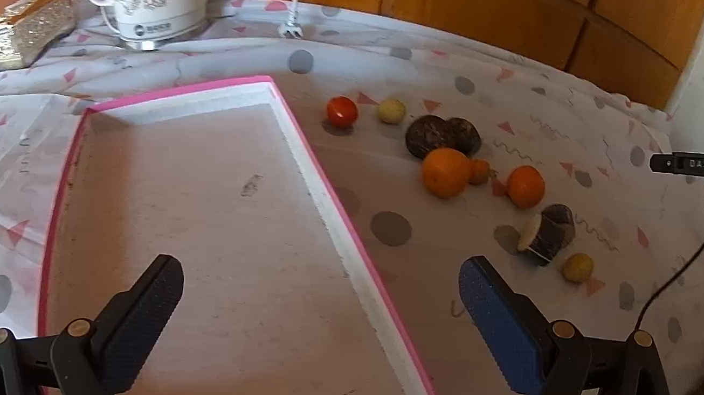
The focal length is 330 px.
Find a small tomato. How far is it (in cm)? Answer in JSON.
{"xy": [342, 111], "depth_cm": 29.6}
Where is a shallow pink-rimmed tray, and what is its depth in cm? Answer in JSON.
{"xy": [357, 250], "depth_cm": 17.6}
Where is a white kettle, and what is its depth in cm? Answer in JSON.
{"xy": [159, 0], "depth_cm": 37.4}
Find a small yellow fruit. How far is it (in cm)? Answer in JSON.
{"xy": [578, 267], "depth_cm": 19.2}
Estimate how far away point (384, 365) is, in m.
0.151
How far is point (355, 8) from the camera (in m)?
0.511
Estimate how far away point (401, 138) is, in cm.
31.0
